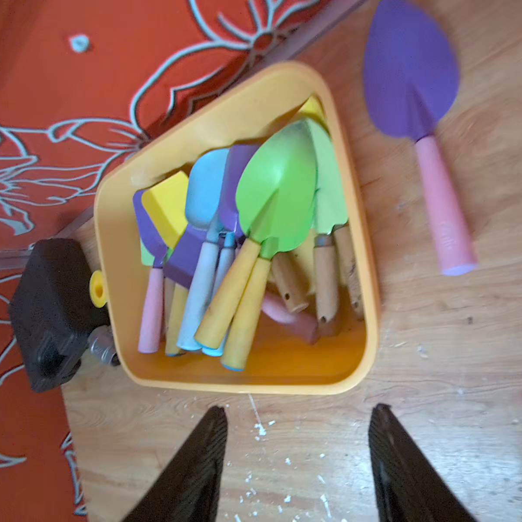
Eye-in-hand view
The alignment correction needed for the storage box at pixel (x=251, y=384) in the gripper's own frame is 4.5 centimetres left and 13.3 centimetres down.
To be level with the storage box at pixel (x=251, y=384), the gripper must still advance 12.9 centimetres.
